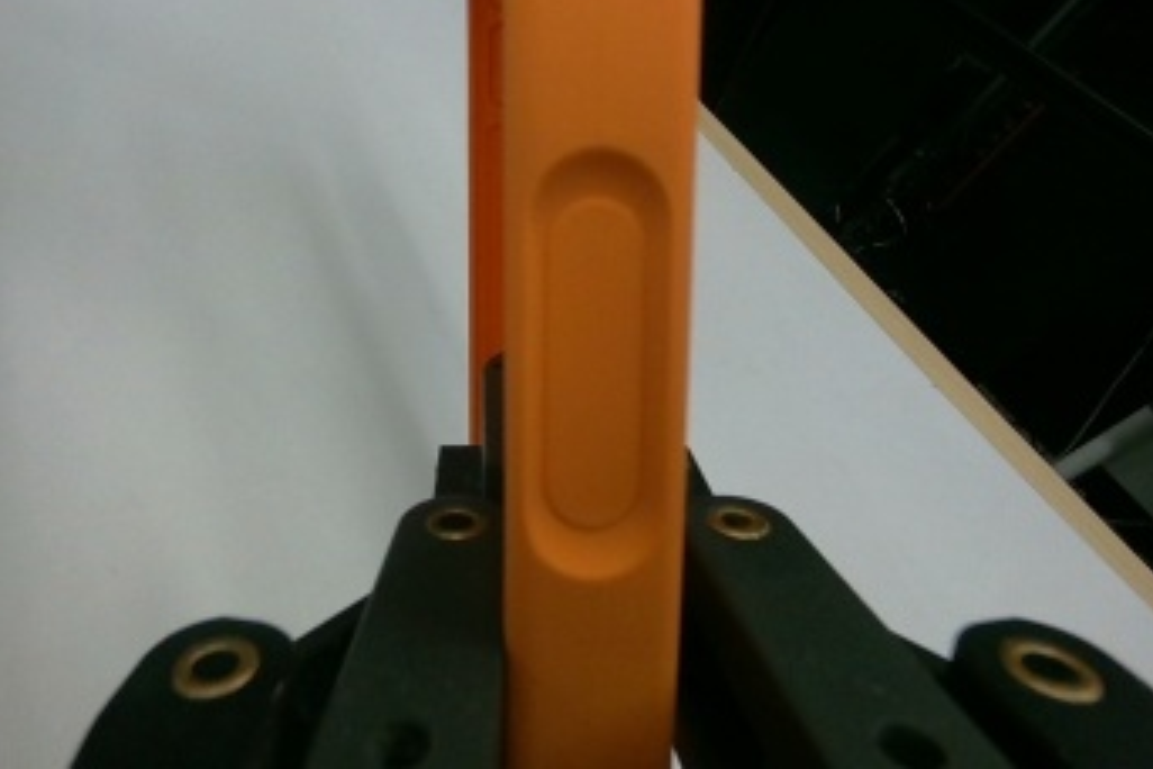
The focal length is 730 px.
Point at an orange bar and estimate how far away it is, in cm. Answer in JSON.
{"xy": [601, 15], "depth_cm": 4.8}
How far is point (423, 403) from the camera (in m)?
0.247
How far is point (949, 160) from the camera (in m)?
1.821
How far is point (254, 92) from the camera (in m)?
0.330
